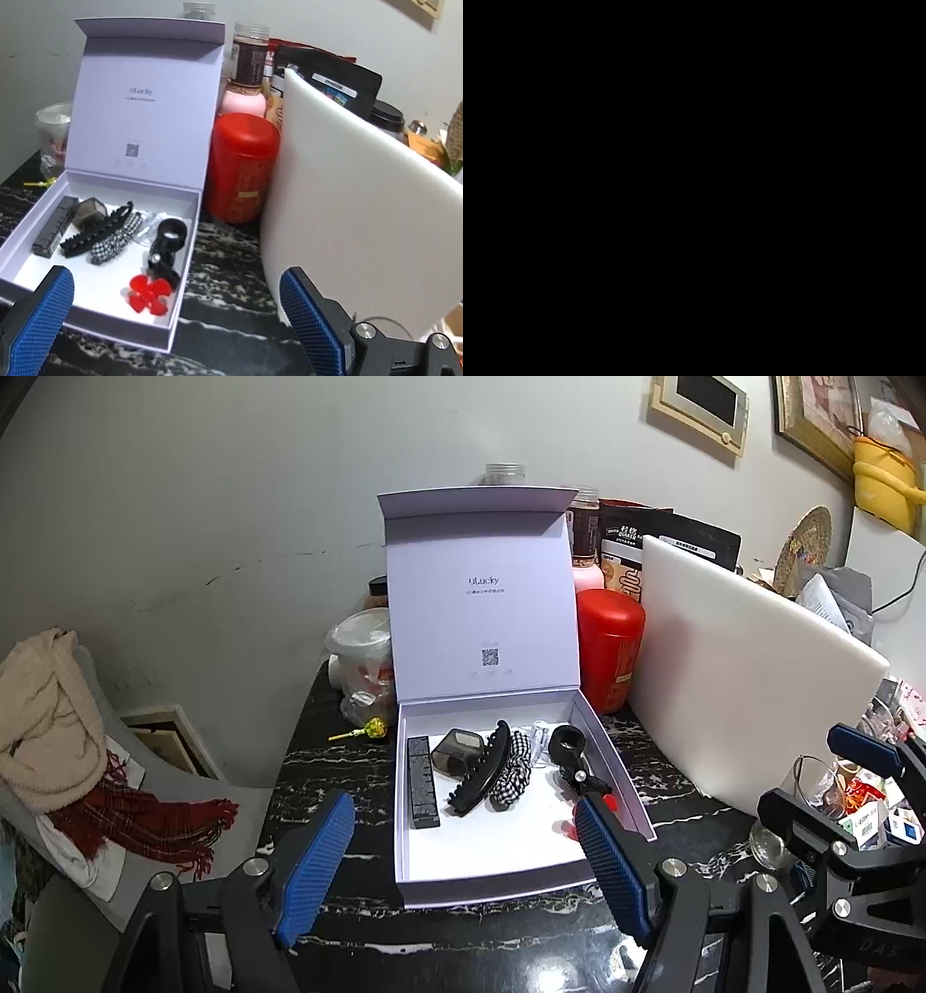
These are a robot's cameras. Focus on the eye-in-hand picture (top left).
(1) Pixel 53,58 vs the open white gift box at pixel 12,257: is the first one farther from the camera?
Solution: yes
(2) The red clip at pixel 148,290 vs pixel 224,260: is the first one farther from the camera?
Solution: no
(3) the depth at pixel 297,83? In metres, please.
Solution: From where the picture was taken, pixel 297,83 is about 0.316m away.
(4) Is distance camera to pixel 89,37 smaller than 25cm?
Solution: no
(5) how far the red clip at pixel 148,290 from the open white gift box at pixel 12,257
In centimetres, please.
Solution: The segment joining the red clip at pixel 148,290 and the open white gift box at pixel 12,257 has a length of 18.1cm.
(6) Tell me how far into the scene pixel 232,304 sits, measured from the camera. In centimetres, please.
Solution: Seen from the camera, pixel 232,304 lies at a depth of 34.6cm.
